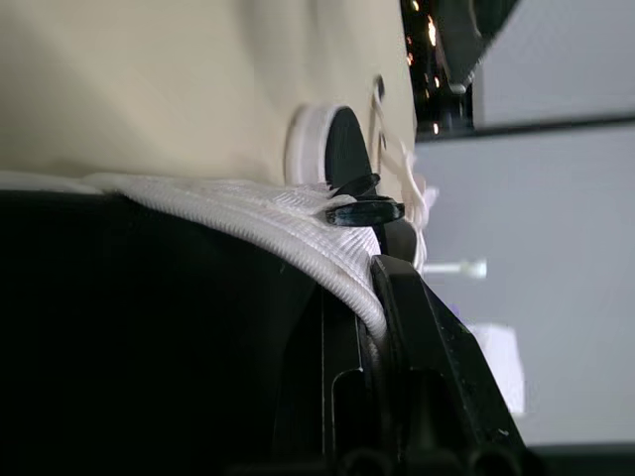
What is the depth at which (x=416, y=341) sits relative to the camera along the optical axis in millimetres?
63

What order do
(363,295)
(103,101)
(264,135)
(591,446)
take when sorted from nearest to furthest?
(591,446) < (363,295) < (103,101) < (264,135)

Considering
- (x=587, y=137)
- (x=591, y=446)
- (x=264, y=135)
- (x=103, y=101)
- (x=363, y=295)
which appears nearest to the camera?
(x=591, y=446)

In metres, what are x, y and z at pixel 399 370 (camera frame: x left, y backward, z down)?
(-0.013, -0.061, 0.021)

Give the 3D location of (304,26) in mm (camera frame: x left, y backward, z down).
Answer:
(8, -206, -114)

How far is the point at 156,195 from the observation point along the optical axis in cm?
7.6

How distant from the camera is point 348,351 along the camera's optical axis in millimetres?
63

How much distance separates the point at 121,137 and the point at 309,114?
0.120m

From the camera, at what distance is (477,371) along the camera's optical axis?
62 mm

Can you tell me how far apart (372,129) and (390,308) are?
330 millimetres

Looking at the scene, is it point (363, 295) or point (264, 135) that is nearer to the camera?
point (363, 295)

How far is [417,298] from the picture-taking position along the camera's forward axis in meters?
0.071

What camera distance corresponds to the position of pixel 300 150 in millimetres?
190

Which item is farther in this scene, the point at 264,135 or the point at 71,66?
the point at 264,135

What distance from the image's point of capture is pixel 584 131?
795 millimetres

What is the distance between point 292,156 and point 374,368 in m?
0.141

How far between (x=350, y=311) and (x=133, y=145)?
0.074 metres

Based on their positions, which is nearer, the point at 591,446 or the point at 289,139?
the point at 591,446

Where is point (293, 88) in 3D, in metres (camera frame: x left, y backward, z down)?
(0.013, -0.194, -0.076)

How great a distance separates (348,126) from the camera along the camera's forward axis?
0.234 meters

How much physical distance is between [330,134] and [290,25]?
5.6 centimetres

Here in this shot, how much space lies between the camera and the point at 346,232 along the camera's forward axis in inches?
3.48
